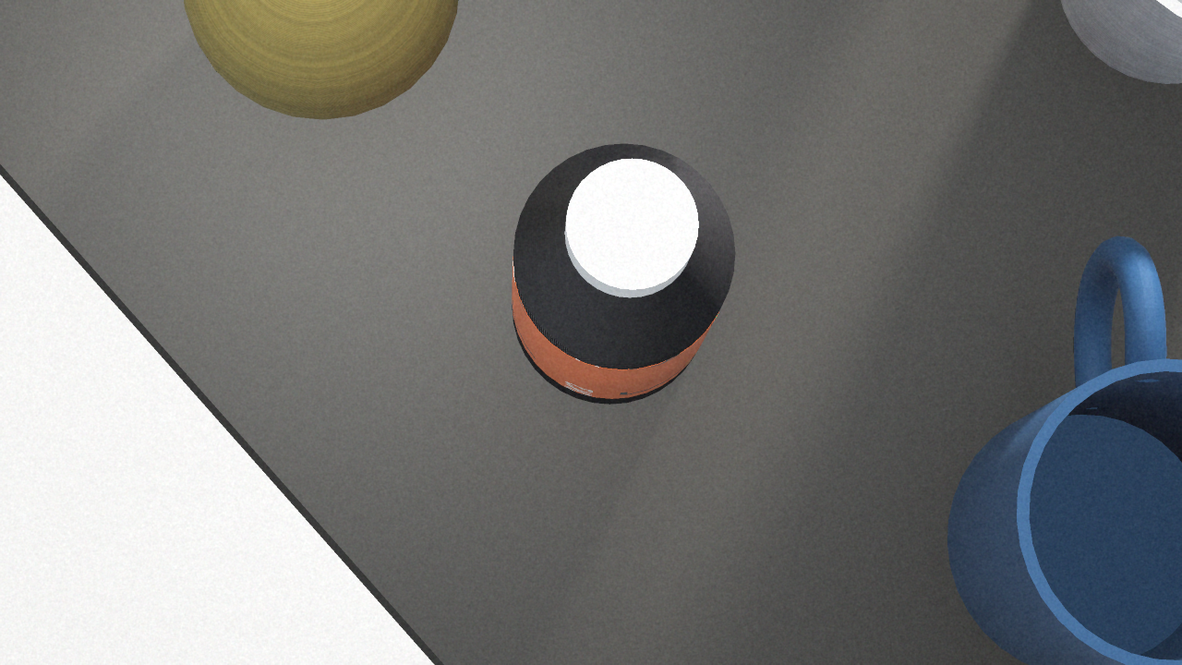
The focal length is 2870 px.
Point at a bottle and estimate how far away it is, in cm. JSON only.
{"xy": [619, 272], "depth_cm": 64.7}
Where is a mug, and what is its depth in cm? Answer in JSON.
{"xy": [1085, 494], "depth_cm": 77.6}
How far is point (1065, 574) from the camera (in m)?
0.774
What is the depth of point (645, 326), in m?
0.674
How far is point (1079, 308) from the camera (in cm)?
75.4
